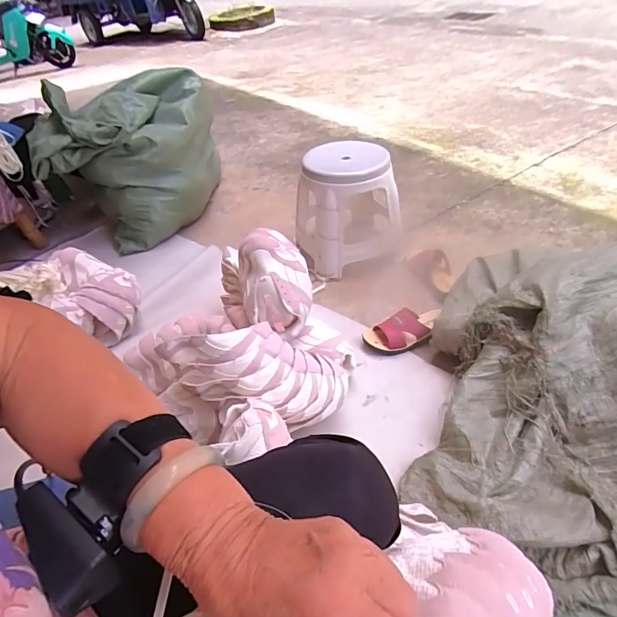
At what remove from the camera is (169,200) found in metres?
1.314

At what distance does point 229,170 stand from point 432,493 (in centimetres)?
161.5

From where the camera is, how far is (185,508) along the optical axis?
0.693 ft

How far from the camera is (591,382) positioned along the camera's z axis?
2.338ft

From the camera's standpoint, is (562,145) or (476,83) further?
(476,83)

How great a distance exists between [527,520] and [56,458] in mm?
647

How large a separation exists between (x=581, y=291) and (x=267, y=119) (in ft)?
6.435

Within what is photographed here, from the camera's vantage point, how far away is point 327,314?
3.624 feet

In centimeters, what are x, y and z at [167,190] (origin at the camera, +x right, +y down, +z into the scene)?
(-45.4, -38.1, 129.8)

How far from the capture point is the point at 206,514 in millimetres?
211

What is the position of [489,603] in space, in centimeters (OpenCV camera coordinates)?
(10.6, 17.4, 23.6)

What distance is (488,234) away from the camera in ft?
4.278

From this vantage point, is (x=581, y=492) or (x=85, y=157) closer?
(x=581, y=492)

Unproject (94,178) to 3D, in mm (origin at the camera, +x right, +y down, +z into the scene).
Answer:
(-662, -401, 1243)

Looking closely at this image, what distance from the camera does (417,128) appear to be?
2.033 m

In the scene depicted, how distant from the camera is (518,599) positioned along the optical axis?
254mm

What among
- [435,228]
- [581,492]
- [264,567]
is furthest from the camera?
[435,228]

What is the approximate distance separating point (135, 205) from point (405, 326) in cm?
93.3

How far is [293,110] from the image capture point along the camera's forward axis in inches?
94.78

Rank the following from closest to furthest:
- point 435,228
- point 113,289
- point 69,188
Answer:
1. point 113,289
2. point 435,228
3. point 69,188

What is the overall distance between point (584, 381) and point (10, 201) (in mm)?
1605

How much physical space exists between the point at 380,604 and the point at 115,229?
1411 millimetres

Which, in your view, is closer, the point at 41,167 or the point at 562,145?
the point at 41,167
